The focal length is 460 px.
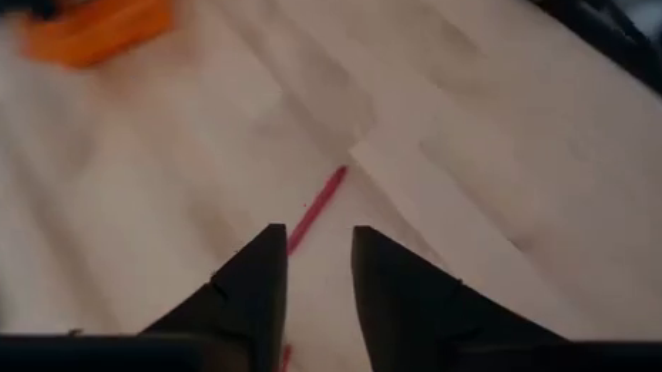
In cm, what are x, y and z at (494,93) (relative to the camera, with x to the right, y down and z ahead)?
(13.3, -7.6, 38.8)

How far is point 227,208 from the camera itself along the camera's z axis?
406mm

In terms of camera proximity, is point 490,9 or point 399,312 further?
point 490,9

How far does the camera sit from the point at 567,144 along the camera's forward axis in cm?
36.7

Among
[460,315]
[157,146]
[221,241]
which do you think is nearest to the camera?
[460,315]

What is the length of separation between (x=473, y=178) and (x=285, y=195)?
15.3cm

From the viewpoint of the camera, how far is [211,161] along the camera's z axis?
1.383 feet

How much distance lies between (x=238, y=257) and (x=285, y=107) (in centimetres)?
34.9

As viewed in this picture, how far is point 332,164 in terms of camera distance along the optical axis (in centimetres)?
39.8

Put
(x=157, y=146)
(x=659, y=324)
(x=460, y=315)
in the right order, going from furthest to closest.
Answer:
1. (x=157, y=146)
2. (x=659, y=324)
3. (x=460, y=315)

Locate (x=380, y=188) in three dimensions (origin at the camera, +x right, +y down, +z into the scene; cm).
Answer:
(4.0, 0.2, 38.5)

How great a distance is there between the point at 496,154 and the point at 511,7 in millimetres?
134

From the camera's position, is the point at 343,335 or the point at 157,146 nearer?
the point at 343,335

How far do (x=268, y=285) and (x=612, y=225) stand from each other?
1.129 ft

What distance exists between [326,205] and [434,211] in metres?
0.087

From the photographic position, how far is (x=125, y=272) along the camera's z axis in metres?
0.409

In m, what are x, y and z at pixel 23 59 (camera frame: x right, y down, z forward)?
(-0.363, -0.149, 0.503)

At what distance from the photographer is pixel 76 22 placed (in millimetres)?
450

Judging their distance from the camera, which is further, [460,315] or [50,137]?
[50,137]

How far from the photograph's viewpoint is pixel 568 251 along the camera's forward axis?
1.141ft

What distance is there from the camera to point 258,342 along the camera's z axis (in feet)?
0.205

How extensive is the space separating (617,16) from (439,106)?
14.9cm

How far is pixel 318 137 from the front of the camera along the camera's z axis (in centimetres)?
40.7
